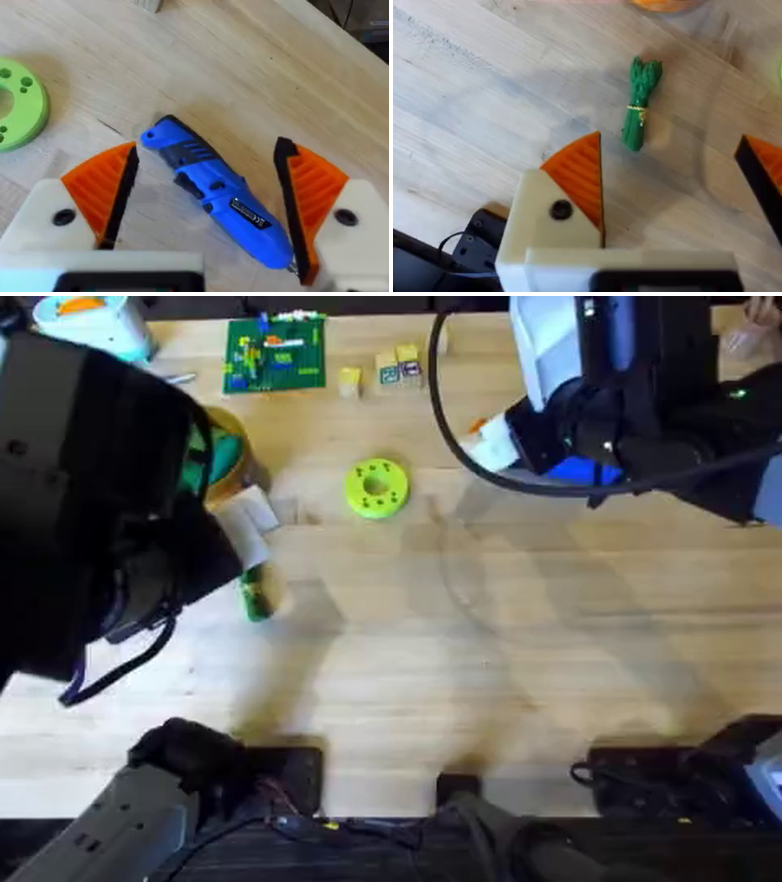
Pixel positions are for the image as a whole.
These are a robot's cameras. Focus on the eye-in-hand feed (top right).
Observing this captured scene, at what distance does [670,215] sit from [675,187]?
35 mm

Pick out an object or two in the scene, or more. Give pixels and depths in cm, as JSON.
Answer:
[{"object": "green vegetable", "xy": [639, 103], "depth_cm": 33.1}, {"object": "table", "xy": [447, 98], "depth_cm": 34.0}]

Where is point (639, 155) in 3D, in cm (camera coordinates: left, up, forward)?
(-6.2, -1.1, 35.2)

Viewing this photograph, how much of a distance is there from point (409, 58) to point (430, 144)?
0.318ft

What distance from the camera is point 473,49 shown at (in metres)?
0.337

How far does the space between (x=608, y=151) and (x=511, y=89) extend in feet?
0.435

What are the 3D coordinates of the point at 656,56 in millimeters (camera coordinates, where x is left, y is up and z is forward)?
(-82, 104, 345)

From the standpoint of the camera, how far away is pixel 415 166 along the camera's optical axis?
34.4 cm

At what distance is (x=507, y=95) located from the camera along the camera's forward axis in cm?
34.2

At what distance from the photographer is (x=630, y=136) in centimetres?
33.4

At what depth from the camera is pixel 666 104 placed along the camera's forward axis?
0.349 m

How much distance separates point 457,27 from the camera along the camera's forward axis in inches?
13.15

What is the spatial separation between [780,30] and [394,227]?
0.515 metres

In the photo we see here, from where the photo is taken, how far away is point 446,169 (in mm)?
346

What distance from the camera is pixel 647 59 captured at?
13.57 inches
